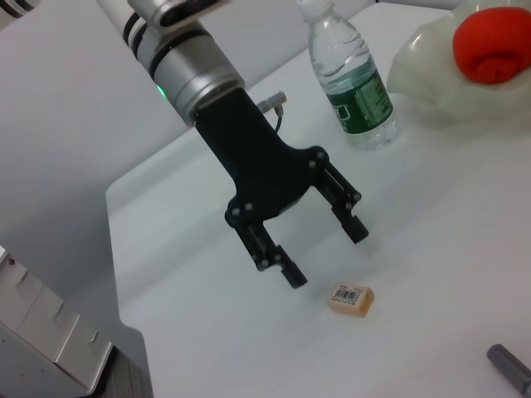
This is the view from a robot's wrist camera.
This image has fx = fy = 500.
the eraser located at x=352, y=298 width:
0.023 meters.
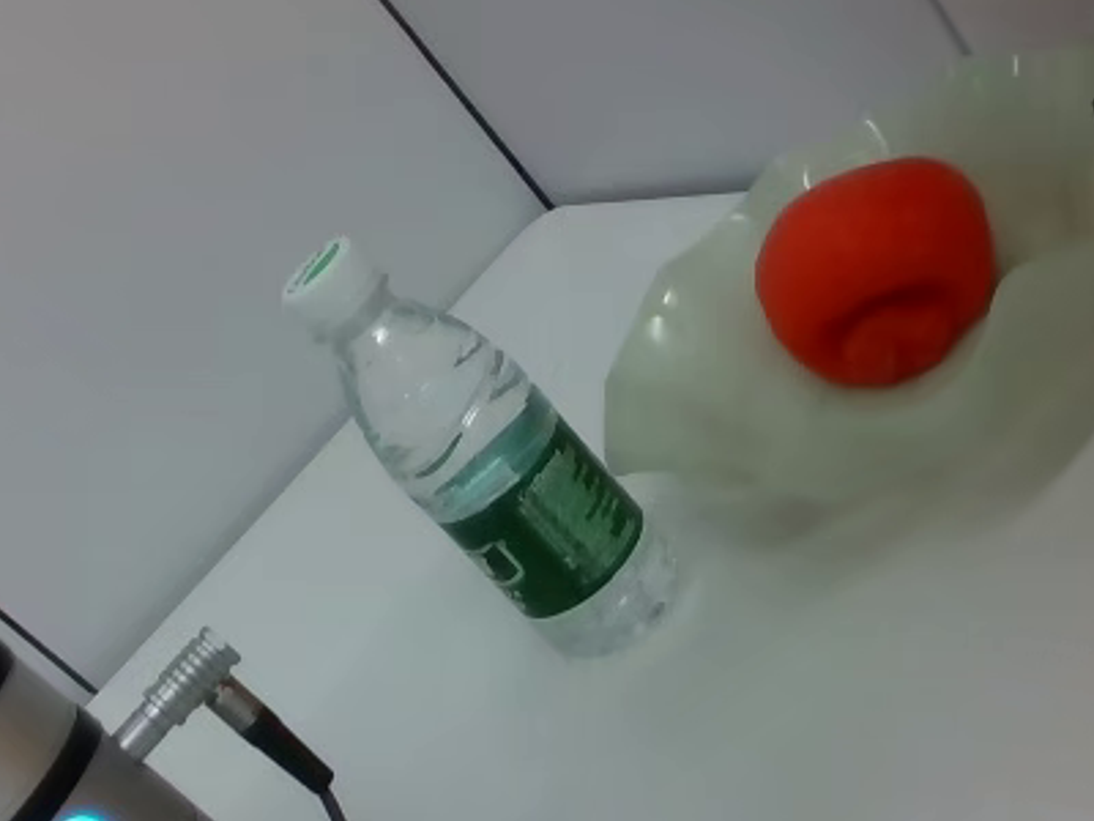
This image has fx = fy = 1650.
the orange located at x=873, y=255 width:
0.083 meters.
